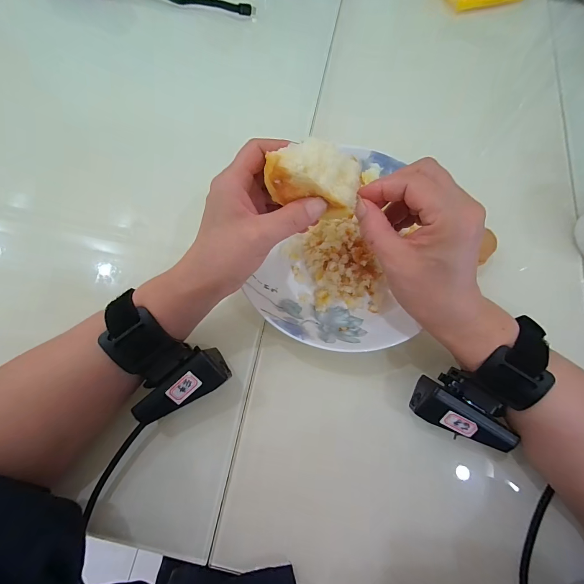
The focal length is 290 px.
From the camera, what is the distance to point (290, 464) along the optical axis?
0.245m

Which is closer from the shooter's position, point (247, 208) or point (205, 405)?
point (247, 208)

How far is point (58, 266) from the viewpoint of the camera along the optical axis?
24.05 inches

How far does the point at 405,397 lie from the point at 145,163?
786mm

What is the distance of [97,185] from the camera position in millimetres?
665

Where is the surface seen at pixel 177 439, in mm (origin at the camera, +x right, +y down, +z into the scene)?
(-94, 121, 239)

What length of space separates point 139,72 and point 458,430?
86.2 centimetres

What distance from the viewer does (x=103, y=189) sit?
2.219 feet

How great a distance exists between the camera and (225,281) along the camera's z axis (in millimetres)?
195

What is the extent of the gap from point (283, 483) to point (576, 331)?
1.016ft

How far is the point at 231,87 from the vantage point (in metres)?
0.753

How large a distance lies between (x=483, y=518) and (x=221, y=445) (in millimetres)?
215

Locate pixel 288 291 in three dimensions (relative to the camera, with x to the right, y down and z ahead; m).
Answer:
(-0.003, 0.000, 0.271)

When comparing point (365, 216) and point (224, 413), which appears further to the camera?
point (224, 413)

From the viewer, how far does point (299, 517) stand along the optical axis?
0.232 meters

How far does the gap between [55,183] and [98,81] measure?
0.743 feet

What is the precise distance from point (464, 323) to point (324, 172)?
13.2 centimetres

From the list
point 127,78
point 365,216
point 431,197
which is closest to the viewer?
point 431,197

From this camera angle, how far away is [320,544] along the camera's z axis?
22.5cm

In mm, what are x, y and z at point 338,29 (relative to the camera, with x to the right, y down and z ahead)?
(91, -515, 573)

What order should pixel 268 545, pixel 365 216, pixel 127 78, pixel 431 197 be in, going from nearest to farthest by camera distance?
1. pixel 431 197
2. pixel 365 216
3. pixel 268 545
4. pixel 127 78

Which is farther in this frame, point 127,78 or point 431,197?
point 127,78

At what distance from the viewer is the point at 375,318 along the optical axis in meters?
0.262
